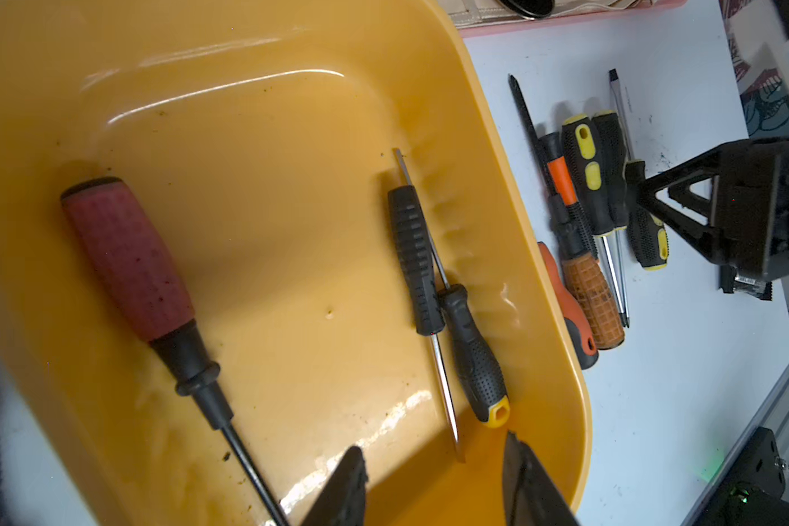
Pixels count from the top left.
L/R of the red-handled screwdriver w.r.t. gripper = Left
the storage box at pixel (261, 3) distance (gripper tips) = 6.0 inches
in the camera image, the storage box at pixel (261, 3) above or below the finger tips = Above
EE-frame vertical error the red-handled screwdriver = 1.0 inches up
